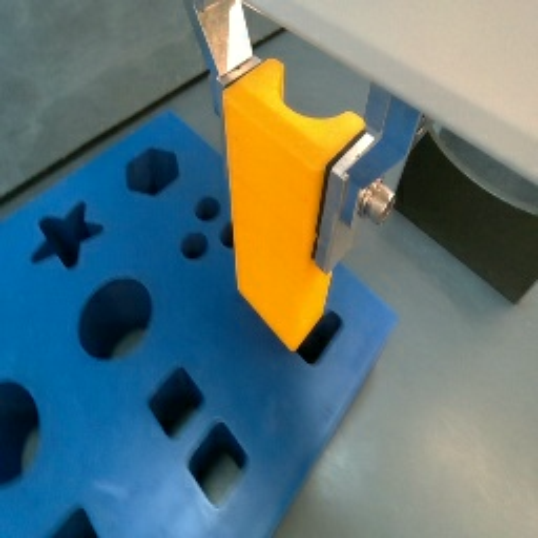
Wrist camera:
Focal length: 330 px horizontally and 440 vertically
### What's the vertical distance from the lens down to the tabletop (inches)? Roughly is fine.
9

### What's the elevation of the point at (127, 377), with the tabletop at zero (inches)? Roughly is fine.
2

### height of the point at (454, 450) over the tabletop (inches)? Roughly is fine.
0

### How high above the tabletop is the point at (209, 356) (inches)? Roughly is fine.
2

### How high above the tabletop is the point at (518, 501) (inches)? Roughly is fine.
0

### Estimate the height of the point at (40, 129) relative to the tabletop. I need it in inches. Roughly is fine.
1

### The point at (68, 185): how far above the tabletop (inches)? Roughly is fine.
2

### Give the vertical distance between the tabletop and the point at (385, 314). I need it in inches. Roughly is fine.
2

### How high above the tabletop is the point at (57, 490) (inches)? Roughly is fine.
2

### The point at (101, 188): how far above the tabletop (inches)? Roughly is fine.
2

